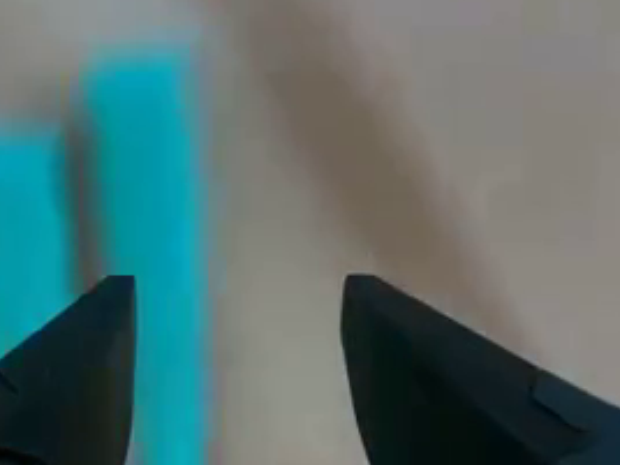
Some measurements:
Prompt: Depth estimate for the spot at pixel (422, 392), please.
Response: 83mm

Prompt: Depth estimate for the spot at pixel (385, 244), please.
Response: 151mm

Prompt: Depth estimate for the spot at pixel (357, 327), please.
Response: 101mm

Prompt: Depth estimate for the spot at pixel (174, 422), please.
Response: 158mm

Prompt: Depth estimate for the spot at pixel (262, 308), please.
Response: 155mm

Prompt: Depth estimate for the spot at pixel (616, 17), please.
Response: 140mm

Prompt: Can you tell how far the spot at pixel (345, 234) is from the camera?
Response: 151mm

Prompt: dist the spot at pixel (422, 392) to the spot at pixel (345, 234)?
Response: 70mm

